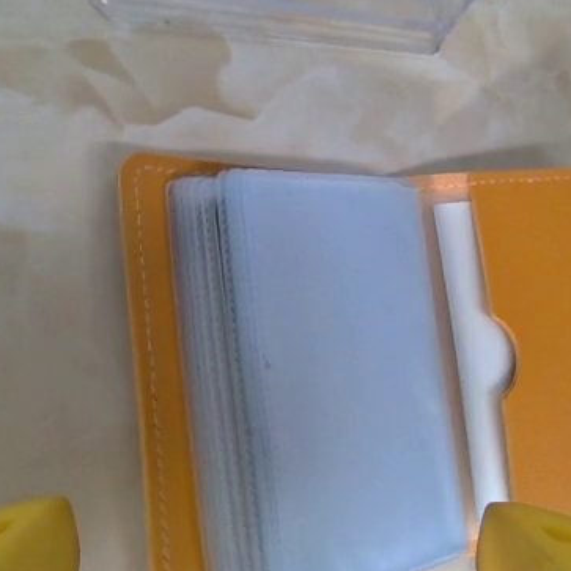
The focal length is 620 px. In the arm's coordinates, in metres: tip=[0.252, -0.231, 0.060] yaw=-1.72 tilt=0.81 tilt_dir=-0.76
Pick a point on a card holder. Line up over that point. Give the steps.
Card holder: pixel (568, 346)
Going straight down, the gripper lands at: (175, 500)
Error right in the image ≈ 0.109 m
Error up in the image ≈ 0.037 m
Image right, in the arm's axes = (cos(yaw), sin(yaw)) = (cos(-1.72), sin(-1.72)) = (-0.149, -0.989)
Image up, in the arm's axes = (-sin(yaw), cos(yaw)) = (0.989, -0.149)
Move = error right * image right + error up * image up = 0.109 * (-0.149, -0.989) + 0.037 * (0.989, -0.149) = (0.020, -0.113) m
Target = tip + move = (0.252, -0.231) + (0.020, -0.113) = (0.272, -0.344) m
Distance to move = sqrt(0.020^2 + (-0.113)^2) = 0.115 m
Lined up before the move (within 0.02 m)? 0.115 >= 0.02, so no
